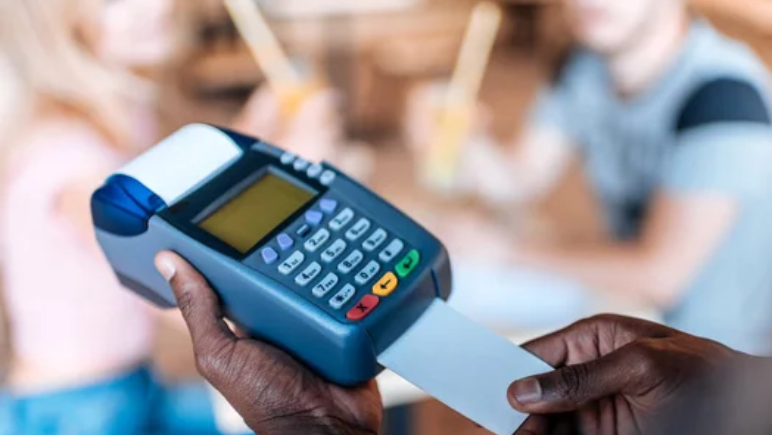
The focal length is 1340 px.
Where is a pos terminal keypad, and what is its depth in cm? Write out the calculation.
Location: (339, 260)
Opposite edges: (260, 246), (410, 273)
Span in pixels = √((410 - 260)² + (273 - 246)²) = 152 px
Real span ≈ 8.8 cm
Depth = focal length × real span / span in pixels = 1340 × 8.8 / 152 = 77.6 cm
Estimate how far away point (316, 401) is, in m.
0.76
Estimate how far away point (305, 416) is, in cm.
75.6
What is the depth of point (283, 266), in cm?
75.4
